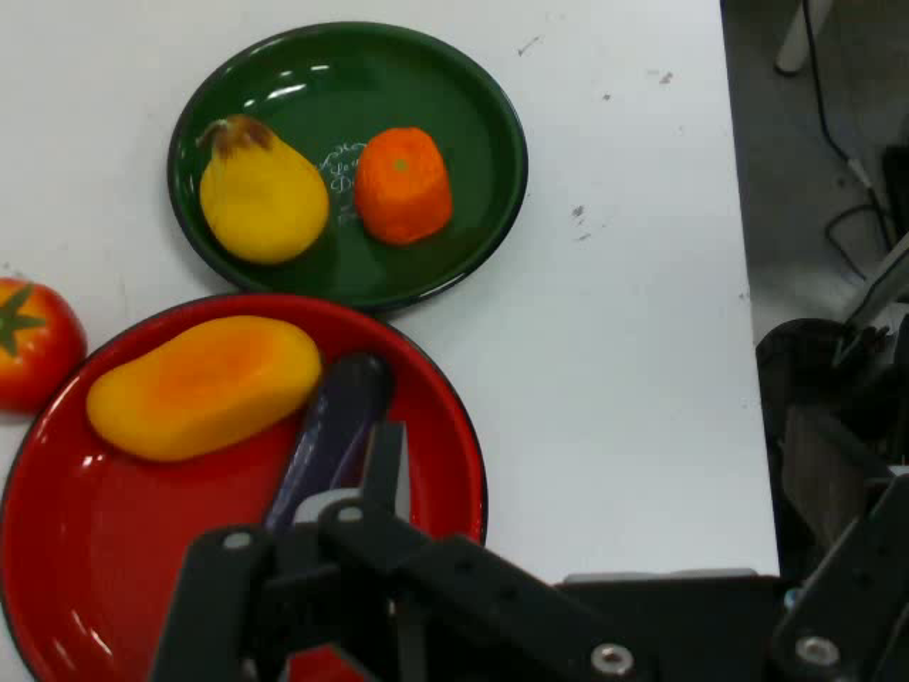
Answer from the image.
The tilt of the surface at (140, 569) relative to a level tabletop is 2°.
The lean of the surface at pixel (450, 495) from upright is 40°.
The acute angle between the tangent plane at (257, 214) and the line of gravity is 39°.
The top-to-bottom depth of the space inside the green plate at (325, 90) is 3.1 cm.
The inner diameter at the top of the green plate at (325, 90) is 21.3 cm.
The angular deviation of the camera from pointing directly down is 26°.
